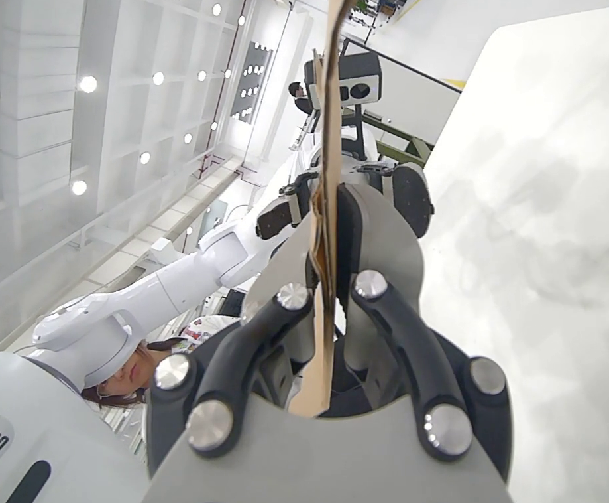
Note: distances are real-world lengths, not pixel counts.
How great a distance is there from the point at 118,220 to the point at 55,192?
1.311 m

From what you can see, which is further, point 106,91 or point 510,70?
point 106,91

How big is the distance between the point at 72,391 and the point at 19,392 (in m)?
0.064

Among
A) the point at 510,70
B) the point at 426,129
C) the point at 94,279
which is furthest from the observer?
the point at 94,279

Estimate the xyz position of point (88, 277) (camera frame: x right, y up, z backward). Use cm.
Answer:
(-351.6, -39.0, -553.7)

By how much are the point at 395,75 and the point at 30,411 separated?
5.273 ft

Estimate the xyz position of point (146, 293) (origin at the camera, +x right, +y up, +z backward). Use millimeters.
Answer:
(-274, -70, -593)

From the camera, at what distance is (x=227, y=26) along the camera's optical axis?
5464 mm

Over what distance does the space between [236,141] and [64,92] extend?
2.844 metres

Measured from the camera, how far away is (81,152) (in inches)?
185.70

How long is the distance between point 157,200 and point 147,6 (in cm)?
333.0

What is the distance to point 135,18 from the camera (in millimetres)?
4039

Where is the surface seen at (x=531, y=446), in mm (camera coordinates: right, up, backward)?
(176, -156, -239)

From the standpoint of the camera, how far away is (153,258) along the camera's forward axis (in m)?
5.876

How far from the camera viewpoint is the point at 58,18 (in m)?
3.212

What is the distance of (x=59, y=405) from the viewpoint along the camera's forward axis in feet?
1.390

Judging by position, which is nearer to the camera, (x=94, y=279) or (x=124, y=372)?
(x=124, y=372)

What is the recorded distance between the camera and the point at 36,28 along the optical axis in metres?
3.086

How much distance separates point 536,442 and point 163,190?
6.863 metres

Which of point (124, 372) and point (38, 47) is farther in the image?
point (38, 47)

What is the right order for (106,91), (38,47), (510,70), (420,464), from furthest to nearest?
(106,91), (38,47), (510,70), (420,464)

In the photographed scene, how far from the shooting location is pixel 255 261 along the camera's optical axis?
60.8cm

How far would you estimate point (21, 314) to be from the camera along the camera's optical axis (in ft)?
14.986
